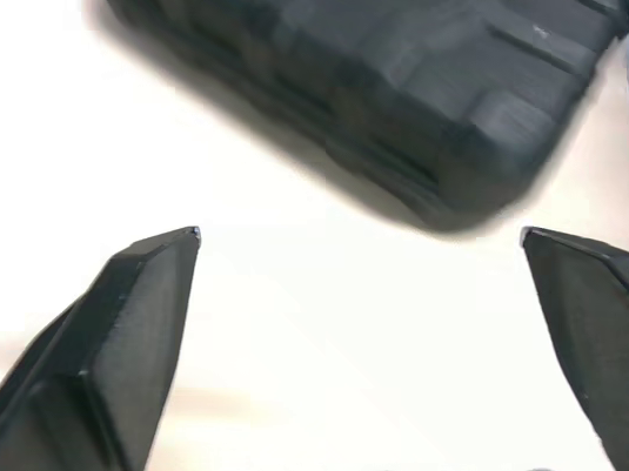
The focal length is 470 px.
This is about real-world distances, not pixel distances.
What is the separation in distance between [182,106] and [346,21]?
0.087 m

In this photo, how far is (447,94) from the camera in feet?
0.585

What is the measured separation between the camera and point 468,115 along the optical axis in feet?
0.577

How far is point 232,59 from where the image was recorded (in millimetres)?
206

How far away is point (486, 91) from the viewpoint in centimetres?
18.0

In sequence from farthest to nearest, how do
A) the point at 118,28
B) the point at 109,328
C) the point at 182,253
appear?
the point at 118,28 > the point at 182,253 > the point at 109,328

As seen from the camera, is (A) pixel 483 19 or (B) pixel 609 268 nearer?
(B) pixel 609 268

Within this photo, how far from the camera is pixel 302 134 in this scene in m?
0.215

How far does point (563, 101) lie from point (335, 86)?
93 mm

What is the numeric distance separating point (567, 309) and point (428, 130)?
0.107 m

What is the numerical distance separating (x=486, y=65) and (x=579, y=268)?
129 millimetres

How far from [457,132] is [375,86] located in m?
0.036

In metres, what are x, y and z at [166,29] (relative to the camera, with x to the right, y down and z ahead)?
(-0.069, -0.096, 0.214)

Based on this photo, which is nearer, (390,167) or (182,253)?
(182,253)

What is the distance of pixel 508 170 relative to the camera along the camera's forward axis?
17.6 centimetres

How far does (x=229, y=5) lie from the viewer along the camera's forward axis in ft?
0.620

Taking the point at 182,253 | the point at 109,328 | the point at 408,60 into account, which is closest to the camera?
the point at 109,328

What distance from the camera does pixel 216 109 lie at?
0.222 m

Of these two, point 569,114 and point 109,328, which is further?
point 569,114

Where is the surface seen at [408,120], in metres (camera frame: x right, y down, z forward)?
(0.037, -0.045, 0.180)

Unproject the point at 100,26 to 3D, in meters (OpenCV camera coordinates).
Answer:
(-0.111, -0.109, 0.238)

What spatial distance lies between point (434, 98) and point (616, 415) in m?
0.134

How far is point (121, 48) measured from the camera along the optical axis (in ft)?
0.765
